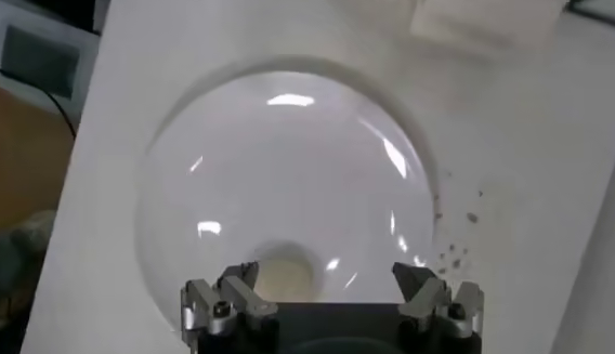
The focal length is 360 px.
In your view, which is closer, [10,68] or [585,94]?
[585,94]

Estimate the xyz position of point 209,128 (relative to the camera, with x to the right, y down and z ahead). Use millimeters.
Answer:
(-99, -49, 361)

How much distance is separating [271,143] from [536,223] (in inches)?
12.68

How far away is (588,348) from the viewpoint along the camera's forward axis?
1.294 feet

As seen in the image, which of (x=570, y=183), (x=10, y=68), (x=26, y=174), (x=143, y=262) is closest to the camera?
(x=143, y=262)

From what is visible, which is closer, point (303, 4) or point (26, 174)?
point (303, 4)

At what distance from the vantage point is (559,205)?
41.0 cm

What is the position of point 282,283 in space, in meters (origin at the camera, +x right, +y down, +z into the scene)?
(-0.028, 0.115, 0.382)

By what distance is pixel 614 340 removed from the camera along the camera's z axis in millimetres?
371

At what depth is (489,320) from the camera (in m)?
0.42

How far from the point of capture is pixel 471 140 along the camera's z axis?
400mm

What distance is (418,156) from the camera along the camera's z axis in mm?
373

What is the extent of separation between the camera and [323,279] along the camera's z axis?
0.39 meters

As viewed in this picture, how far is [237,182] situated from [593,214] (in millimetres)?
417

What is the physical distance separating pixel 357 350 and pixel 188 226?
0.28m

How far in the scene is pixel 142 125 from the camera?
0.38 m

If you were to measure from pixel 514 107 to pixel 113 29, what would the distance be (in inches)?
17.47

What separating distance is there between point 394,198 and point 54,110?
894 millimetres

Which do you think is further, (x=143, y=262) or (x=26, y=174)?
(x=26, y=174)

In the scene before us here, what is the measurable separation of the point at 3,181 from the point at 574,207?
4.542 feet

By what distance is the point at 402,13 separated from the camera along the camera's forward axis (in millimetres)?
384

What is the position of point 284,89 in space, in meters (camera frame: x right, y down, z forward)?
(-0.023, -0.088, 0.359)

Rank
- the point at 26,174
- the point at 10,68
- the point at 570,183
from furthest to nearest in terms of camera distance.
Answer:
the point at 26,174 > the point at 10,68 > the point at 570,183
